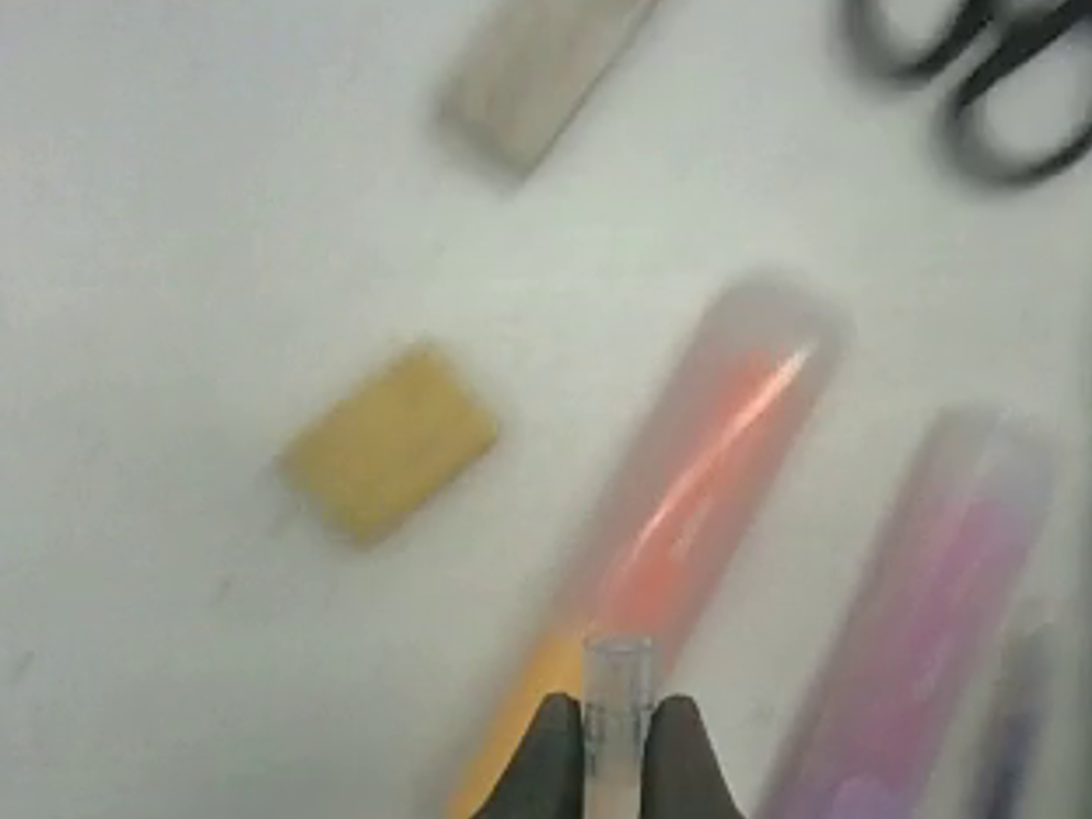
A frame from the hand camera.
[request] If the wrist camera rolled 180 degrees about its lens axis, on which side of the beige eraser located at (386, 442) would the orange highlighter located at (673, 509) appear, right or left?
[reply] left
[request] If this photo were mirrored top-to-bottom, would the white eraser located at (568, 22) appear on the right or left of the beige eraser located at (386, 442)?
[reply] right
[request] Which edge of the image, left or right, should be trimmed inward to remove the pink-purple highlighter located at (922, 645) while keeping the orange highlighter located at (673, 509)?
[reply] right
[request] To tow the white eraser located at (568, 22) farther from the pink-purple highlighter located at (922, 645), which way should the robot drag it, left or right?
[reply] left
